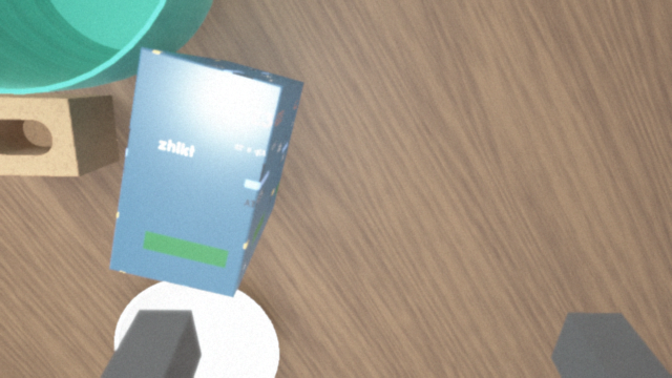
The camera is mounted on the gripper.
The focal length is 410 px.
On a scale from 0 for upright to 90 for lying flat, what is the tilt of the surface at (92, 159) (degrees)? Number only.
0
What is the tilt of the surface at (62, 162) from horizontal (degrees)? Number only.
0
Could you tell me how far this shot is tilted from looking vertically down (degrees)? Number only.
15
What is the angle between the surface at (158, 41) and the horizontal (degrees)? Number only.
88
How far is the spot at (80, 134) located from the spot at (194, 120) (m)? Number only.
0.148
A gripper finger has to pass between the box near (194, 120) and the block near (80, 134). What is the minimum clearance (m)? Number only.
0.067
